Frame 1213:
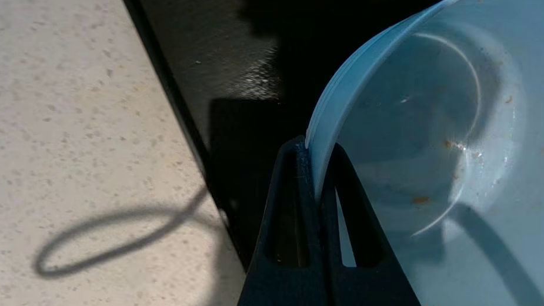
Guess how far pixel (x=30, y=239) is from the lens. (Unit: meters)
0.234 m.
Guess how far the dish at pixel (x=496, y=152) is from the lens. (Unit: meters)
0.160 m.
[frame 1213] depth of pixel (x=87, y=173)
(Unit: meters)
0.227 m.
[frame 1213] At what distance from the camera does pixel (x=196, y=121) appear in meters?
0.217 m.
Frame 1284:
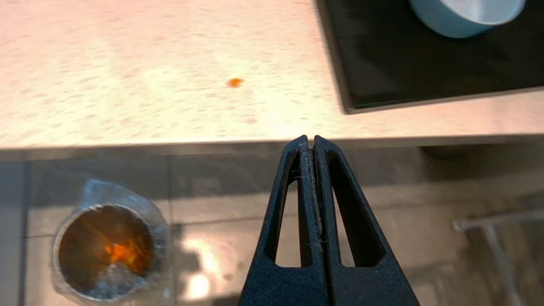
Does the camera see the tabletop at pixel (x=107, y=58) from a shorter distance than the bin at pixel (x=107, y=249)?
Yep.
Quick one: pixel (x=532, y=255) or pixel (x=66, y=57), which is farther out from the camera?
Pixel (x=532, y=255).
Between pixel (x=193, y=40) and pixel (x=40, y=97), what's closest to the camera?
Pixel (x=40, y=97).
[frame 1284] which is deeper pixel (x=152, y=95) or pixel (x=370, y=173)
Pixel (x=370, y=173).
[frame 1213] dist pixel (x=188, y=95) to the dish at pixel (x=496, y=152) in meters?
0.156 m.
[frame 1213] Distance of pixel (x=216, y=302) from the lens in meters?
0.232 m.
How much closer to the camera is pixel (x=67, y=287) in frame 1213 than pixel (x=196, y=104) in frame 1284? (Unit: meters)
0.093 m.
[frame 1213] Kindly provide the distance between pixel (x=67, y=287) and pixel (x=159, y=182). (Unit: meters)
0.092 m.
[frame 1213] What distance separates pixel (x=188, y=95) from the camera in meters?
0.215 m.
